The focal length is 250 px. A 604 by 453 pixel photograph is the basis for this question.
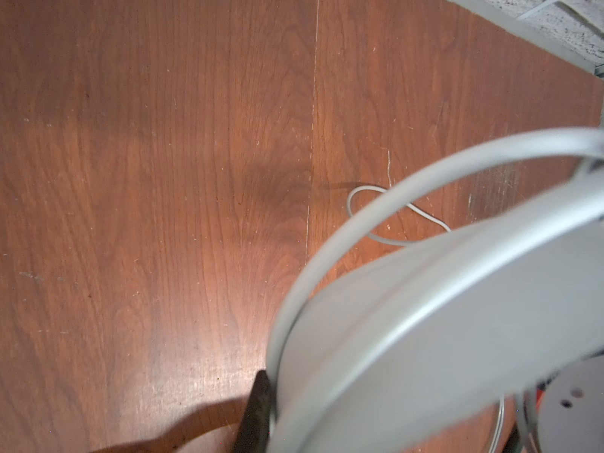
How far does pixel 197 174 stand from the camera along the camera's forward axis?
0.628 feet

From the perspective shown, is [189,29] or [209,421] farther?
[209,421]

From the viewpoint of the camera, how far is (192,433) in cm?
20.8

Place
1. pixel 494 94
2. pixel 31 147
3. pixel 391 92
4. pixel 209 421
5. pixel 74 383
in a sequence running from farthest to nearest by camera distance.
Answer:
pixel 494 94
pixel 391 92
pixel 209 421
pixel 74 383
pixel 31 147

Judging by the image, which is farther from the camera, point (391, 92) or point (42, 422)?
point (391, 92)

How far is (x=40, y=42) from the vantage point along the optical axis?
142 millimetres

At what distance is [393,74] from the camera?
277 mm

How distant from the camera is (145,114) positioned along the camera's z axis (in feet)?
0.562

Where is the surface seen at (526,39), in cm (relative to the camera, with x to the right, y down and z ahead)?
(29.9, -23.5, 38.4)

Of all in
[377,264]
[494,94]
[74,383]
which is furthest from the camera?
[494,94]

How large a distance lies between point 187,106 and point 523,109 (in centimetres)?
45.5

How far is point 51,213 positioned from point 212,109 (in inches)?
5.00

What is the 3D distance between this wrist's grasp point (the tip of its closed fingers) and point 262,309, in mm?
140

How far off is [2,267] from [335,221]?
25.0 cm

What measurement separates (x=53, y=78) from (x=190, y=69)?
0.083m

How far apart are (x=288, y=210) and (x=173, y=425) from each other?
0.195m

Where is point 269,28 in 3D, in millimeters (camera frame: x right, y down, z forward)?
(-27, -149, 209)

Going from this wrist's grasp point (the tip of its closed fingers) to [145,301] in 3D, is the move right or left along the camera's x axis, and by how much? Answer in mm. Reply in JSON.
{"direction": "left", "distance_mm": 108}

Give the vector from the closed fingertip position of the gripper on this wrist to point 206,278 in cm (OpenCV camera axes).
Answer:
(-6.9, -1.4, 11.0)

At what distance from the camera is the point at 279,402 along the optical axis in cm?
7.5

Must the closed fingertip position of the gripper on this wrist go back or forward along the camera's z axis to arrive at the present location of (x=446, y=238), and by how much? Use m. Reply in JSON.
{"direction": "back", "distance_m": 0.025}

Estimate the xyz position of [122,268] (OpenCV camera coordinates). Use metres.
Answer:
(-0.130, 0.029, 0.172)

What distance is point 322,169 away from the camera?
24.6 centimetres

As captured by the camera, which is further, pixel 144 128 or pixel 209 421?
pixel 209 421

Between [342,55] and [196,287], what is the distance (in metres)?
0.234

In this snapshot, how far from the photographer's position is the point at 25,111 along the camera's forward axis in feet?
0.460

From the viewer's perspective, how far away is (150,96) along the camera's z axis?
0.172m
